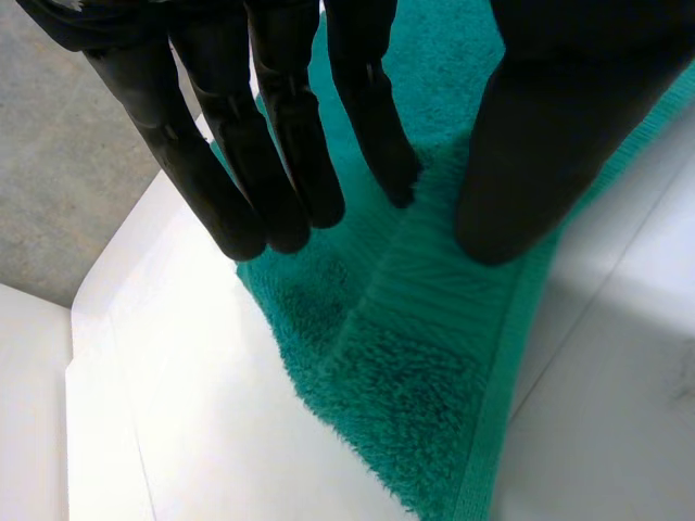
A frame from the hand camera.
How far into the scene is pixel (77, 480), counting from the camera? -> approximately 28.8 cm
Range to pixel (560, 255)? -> approximately 14.2 cm
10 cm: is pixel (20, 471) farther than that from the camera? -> yes
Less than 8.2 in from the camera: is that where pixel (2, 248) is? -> no
